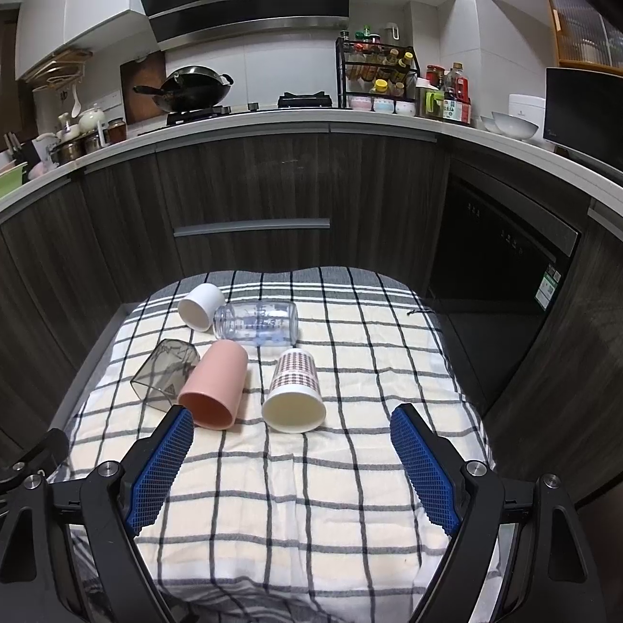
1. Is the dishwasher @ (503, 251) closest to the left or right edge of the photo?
right
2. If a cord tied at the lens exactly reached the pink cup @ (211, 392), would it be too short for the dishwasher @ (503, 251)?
yes
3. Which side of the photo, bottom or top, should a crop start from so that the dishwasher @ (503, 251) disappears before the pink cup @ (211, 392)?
top
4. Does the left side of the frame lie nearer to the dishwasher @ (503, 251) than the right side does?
no
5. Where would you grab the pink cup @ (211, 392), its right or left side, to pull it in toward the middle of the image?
right
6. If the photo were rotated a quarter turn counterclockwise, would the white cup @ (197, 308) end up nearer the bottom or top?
bottom
